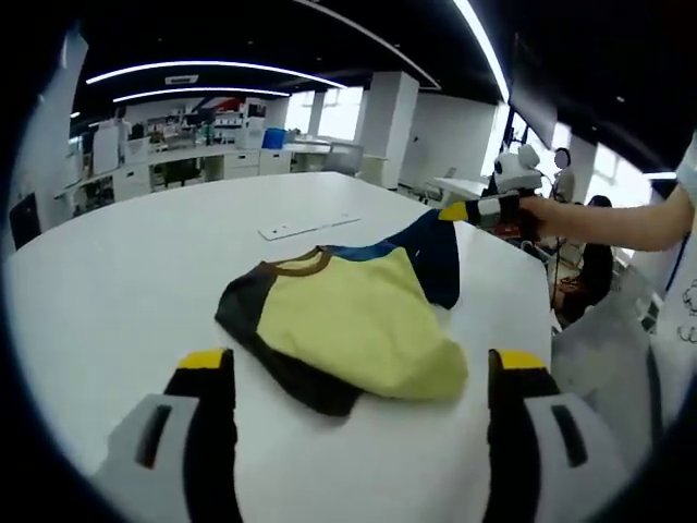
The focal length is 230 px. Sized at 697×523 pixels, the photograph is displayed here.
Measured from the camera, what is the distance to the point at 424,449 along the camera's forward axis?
0.158 metres

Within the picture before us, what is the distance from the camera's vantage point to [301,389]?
18.0cm

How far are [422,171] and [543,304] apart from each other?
207.41 inches

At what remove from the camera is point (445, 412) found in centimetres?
19.8

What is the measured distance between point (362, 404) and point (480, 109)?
564.7 centimetres

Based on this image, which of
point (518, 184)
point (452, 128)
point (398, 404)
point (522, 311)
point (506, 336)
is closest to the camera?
point (398, 404)

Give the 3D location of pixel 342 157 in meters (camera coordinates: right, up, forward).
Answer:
(-0.207, 1.252, 2.734)

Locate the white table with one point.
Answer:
(131, 262)

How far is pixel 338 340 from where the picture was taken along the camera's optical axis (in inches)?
9.71

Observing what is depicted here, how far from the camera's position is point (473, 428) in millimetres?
177

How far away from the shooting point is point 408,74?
362.9 centimetres

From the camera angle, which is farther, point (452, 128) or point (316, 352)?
point (452, 128)

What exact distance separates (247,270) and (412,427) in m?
0.333

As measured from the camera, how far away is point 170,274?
0.296 meters

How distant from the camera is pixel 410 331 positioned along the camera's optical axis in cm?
26.5

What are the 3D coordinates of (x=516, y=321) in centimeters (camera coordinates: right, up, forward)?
(30.3, -12.6, 35.3)

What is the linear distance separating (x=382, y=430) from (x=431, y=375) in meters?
0.075

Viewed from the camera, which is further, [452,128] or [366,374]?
[452,128]
